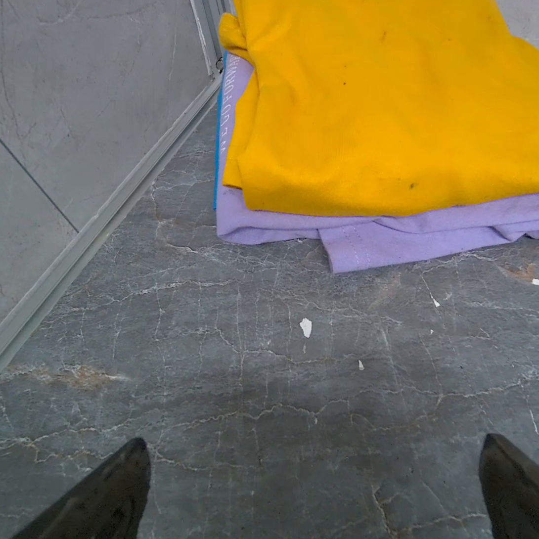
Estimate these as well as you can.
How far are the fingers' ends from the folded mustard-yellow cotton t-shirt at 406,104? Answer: 164 millimeters
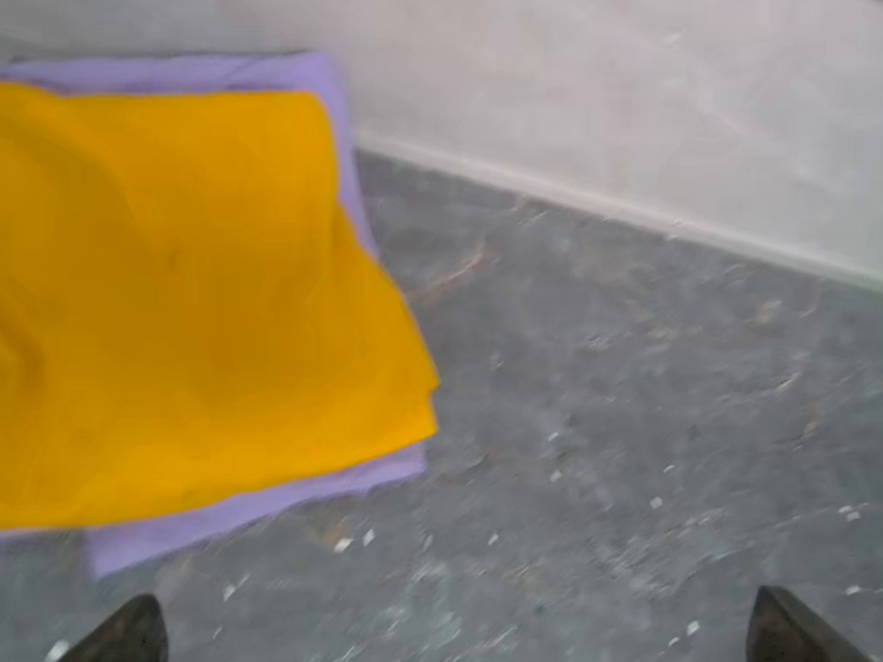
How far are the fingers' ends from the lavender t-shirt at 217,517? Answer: 245 millimeters
